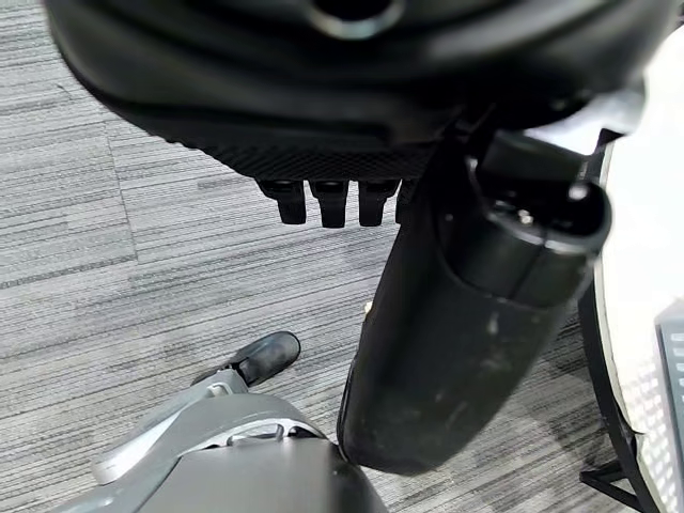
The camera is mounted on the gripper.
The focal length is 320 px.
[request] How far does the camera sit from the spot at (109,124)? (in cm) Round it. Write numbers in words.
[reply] Fifty-six centimetres.
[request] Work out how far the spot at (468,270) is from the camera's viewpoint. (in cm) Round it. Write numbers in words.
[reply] Five centimetres.
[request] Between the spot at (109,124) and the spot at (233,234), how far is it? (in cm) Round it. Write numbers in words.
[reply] Twenty-eight centimetres.
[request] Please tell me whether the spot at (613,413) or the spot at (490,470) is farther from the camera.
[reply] The spot at (490,470).
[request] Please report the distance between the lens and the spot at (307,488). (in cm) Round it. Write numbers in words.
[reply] Twelve centimetres.
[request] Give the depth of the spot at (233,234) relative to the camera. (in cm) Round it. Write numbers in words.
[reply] Fifty-nine centimetres.
